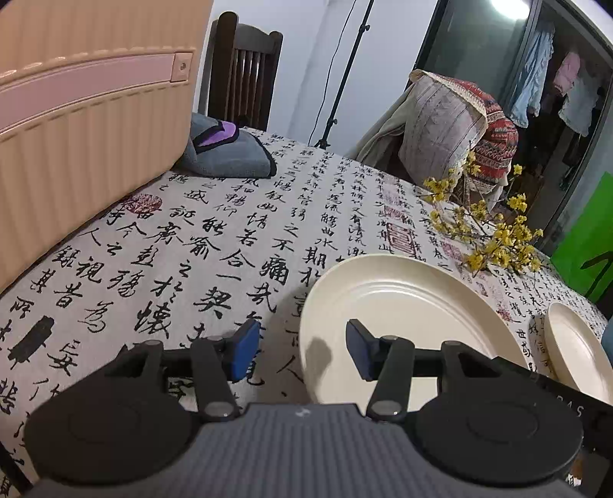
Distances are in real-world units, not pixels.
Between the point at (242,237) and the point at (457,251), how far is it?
29.0 centimeters

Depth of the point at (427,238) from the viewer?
36.1 centimeters

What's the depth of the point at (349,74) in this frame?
136.0 centimeters

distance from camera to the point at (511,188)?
320.4 centimeters

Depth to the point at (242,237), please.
25.2 centimeters

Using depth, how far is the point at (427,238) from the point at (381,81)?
149.1 centimeters

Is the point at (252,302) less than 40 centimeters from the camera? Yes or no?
yes

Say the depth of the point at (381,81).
142.3 centimeters

